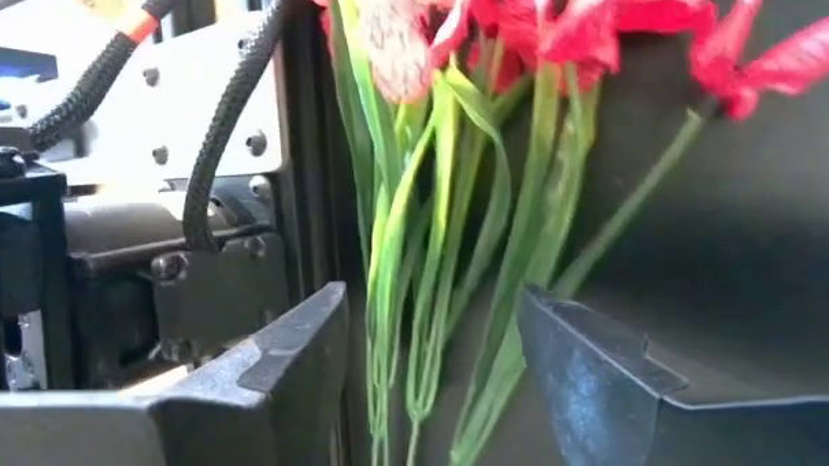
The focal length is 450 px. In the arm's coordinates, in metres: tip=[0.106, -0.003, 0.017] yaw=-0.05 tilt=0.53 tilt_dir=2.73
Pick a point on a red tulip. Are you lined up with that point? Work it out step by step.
Red tulip: pixel (791, 67)
Spot straight below the gripper: (467, 277)
Offset right in the image ≈ 0.067 m
Offset up in the image ≈ 0.052 m
Image right, in the arm's axes = (cos(yaw), sin(yaw)) = (cos(-0.05), sin(-0.05)) = (0.999, -0.050)
Image up, in the arm's axes = (-sin(yaw), cos(yaw)) = (0.050, 0.999)
Move = offset right × image right + offset up × image up = 0.067 × (0.999, -0.050) + 0.052 × (0.050, 0.999) = (0.070, 0.049) m
New position = tip + move = (0.106, -0.003) + (0.070, 0.049) = (0.176, 0.046) m
Length of the move = √(0.070² + 0.049²) = 0.085 m
Lined up (within 0.02 m)? 0.085 ≥ 0.02, so no
